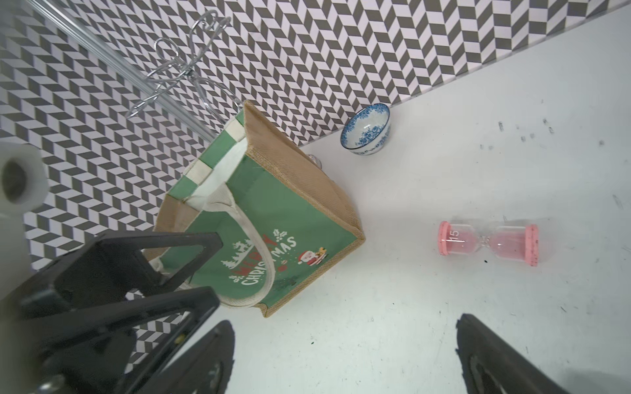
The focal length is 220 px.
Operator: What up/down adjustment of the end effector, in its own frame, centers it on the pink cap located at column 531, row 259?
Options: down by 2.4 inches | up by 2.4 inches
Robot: down by 2.4 inches
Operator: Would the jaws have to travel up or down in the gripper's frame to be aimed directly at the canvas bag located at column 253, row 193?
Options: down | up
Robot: down
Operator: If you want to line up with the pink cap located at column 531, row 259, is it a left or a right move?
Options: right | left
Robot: right
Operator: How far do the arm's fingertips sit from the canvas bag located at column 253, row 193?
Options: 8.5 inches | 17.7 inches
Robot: 8.5 inches
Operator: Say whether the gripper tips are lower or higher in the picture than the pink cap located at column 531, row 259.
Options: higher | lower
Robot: lower
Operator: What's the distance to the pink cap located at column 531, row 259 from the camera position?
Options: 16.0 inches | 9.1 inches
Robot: 9.1 inches
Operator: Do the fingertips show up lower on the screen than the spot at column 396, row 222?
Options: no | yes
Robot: yes
